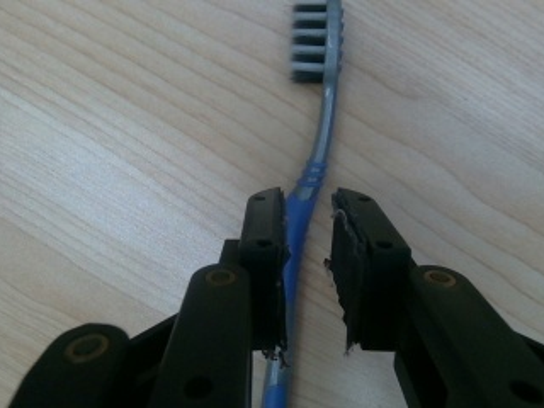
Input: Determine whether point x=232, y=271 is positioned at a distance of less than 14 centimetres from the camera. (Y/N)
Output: Y
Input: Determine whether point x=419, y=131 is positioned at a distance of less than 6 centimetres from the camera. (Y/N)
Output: N
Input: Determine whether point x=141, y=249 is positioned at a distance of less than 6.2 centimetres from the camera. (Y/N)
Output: N
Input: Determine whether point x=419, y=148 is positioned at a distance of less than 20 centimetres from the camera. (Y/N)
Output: Y
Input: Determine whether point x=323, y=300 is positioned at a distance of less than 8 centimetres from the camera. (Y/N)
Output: N
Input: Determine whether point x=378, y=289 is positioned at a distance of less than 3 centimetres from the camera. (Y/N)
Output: N
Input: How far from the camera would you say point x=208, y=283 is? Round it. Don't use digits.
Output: seven centimetres
